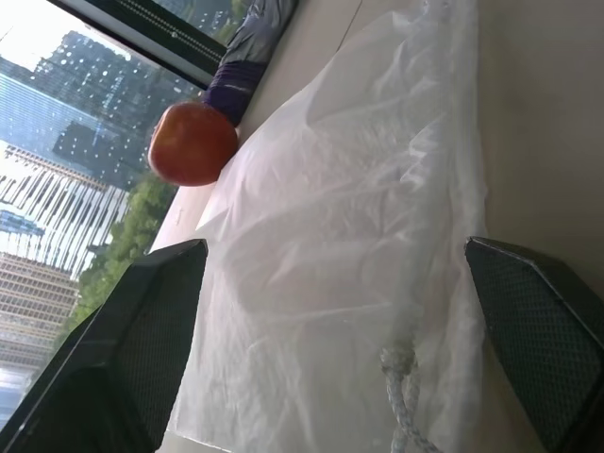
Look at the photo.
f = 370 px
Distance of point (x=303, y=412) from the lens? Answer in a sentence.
Relative to the camera, point (x=303, y=412) sits at a depth of 11.0 centimeters.
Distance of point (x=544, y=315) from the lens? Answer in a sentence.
Relative to the camera, point (x=544, y=315) sits at a depth of 6.7 centimeters.
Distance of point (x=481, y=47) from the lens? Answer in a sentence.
Relative to the camera, point (x=481, y=47) sits at a depth of 14.2 centimeters.
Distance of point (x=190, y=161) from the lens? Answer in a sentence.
Relative to the camera, point (x=190, y=161) sits at a depth of 41.2 centimeters.
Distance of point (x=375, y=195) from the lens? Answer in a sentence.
Relative to the camera, point (x=375, y=195) sits at a depth of 13.1 centimeters.
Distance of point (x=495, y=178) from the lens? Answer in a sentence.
Relative to the camera, point (x=495, y=178) sits at a depth of 11.1 centimeters.
